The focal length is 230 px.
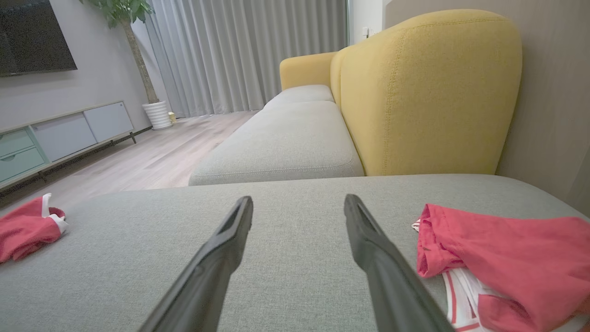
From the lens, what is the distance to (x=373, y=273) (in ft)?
0.250

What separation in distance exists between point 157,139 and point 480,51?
3159 millimetres

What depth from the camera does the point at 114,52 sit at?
2.844 meters

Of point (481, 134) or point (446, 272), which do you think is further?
point (481, 134)

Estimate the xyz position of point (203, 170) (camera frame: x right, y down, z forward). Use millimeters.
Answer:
(-298, -46, 733)

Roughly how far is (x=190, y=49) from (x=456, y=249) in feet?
14.354

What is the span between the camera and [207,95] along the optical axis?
151.47 inches

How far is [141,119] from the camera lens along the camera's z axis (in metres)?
3.247

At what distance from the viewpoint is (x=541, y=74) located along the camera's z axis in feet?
1.431

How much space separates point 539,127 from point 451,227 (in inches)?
16.45

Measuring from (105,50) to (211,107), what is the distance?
156.7cm

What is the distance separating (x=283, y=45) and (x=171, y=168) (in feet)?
8.783

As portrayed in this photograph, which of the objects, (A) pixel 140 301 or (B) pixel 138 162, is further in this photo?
(B) pixel 138 162

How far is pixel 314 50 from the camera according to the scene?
339.4 cm

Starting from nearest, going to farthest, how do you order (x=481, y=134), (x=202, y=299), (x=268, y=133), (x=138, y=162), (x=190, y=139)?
1. (x=202, y=299)
2. (x=481, y=134)
3. (x=268, y=133)
4. (x=138, y=162)
5. (x=190, y=139)

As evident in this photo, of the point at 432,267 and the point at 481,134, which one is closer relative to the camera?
the point at 432,267

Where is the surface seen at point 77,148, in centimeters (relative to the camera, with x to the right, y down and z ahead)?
(-202.6, -33.6, 203.2)

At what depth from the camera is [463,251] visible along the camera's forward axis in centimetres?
23.1

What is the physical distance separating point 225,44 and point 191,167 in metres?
2.661

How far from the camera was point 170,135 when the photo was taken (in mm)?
2845

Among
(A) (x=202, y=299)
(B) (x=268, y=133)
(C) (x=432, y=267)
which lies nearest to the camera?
(A) (x=202, y=299)

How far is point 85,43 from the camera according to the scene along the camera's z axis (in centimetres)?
247.1

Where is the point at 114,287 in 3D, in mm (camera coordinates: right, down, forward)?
(-236, 135, 288)
